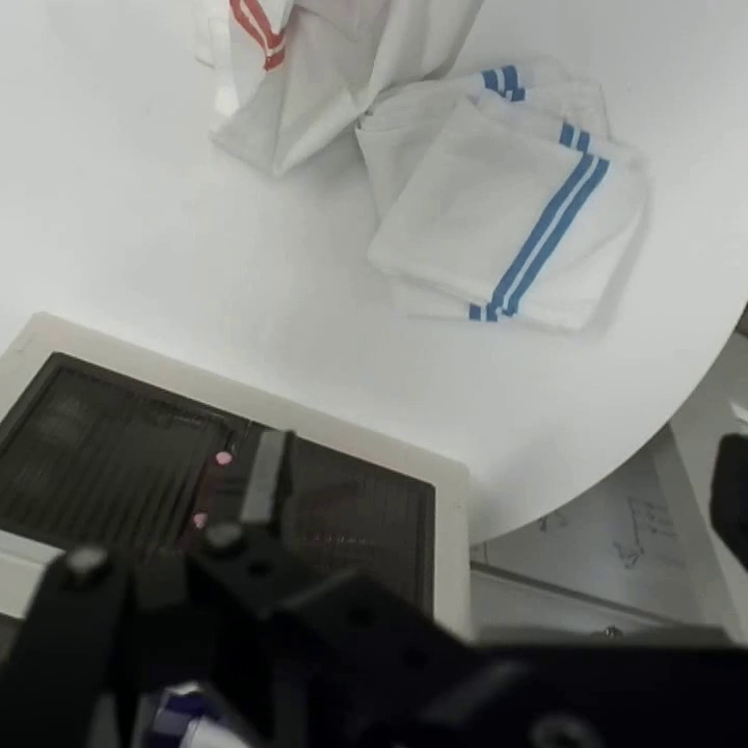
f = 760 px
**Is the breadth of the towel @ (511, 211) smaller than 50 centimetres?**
yes

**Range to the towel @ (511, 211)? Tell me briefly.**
The depth of the towel @ (511, 211) is 59.5 centimetres.

